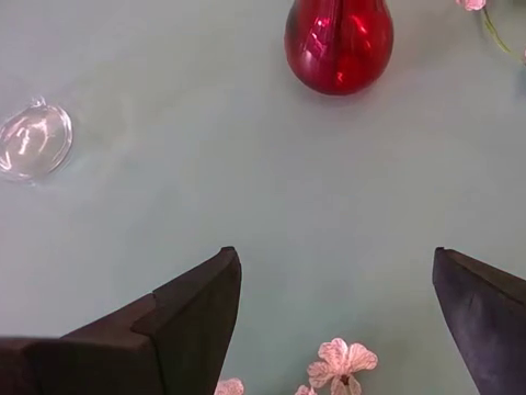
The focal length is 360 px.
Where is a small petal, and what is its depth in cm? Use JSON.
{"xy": [362, 357], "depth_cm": 19.5}
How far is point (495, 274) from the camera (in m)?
0.085
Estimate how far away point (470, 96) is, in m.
0.238
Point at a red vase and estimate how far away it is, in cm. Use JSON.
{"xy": [338, 29], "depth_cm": 19.9}
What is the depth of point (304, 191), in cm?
22.5
